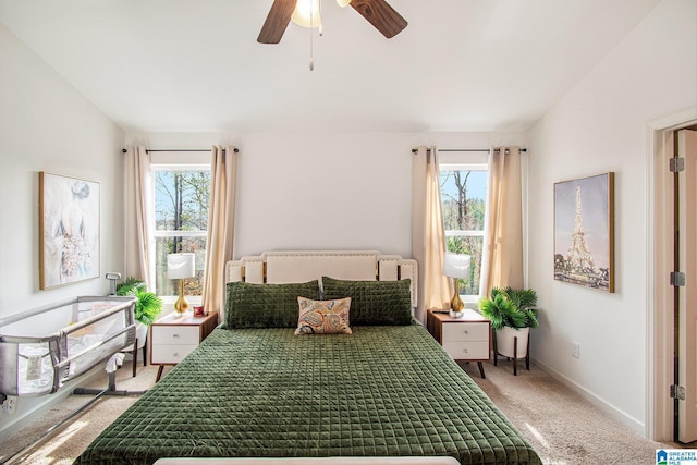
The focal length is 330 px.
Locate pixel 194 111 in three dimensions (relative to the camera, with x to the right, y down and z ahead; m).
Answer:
(-1.49, -1.17, 3.20)

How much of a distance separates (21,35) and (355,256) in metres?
3.09

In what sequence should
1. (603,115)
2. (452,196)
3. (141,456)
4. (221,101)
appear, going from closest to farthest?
(141,456) < (603,115) < (221,101) < (452,196)

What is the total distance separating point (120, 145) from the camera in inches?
138

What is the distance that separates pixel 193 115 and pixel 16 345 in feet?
7.51

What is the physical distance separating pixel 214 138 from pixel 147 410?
2825 mm

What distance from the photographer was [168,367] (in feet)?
10.7

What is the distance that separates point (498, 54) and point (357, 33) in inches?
43.8

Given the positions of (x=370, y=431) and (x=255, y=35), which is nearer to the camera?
(x=370, y=431)

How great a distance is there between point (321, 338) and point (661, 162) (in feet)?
8.65

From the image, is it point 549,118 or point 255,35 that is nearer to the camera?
point 255,35

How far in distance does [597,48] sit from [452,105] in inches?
44.0

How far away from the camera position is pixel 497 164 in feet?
11.6

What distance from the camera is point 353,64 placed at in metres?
2.69

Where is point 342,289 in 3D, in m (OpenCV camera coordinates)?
(-0.05, 0.51, 2.99)

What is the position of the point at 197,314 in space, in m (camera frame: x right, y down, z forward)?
(-1.47, 0.80, 3.23)

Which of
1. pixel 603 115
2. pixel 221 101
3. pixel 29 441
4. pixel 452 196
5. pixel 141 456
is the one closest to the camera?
pixel 141 456

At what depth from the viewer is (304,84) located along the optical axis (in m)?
2.89

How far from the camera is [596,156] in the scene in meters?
2.70

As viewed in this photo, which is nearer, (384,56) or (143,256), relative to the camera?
(384,56)

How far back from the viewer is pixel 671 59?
2072mm

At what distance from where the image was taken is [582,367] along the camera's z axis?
9.34 feet

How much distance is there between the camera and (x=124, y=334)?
265 cm
